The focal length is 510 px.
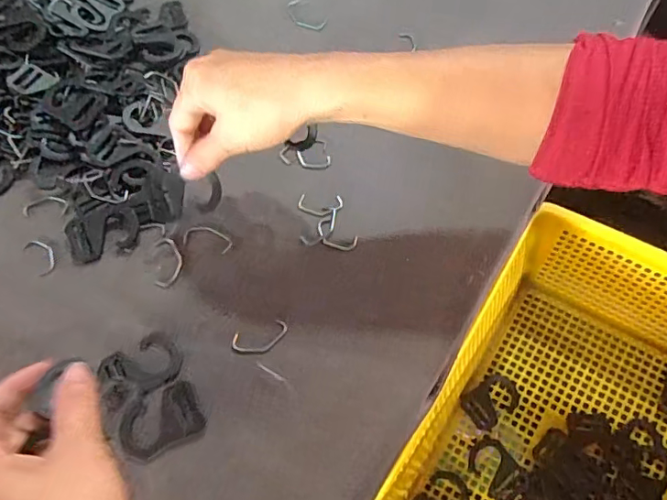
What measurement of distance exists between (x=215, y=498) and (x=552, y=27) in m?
0.590

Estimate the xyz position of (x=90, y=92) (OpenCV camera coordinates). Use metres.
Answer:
(-0.193, -0.125, 0.418)

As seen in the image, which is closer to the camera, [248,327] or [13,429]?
[13,429]

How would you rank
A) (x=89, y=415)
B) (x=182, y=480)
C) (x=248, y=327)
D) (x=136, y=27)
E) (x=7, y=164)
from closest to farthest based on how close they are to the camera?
1. (x=89, y=415)
2. (x=182, y=480)
3. (x=248, y=327)
4. (x=7, y=164)
5. (x=136, y=27)

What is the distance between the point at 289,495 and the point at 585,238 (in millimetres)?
305

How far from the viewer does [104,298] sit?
36.6cm

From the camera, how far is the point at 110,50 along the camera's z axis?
0.461 m

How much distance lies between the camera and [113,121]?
412 mm

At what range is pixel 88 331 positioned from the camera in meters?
0.353

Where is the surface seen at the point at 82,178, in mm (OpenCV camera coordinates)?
(-189, -54, 398)

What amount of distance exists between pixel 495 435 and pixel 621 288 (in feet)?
0.558

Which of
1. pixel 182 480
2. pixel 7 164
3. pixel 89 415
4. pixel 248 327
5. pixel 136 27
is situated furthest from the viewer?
pixel 136 27

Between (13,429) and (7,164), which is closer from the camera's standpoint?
(13,429)

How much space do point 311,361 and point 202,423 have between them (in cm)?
7.7

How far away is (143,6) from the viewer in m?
0.500

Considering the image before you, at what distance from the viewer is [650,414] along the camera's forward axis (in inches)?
17.01

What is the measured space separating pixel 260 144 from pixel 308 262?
9.9 centimetres

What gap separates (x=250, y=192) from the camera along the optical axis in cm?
40.6

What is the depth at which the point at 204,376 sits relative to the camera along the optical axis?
1.113 feet

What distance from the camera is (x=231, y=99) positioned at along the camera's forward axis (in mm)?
300

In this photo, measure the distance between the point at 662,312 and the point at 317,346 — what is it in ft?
1.002

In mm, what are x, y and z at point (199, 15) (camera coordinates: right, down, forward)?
(-130, -228, 505)

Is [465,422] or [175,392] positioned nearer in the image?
[175,392]
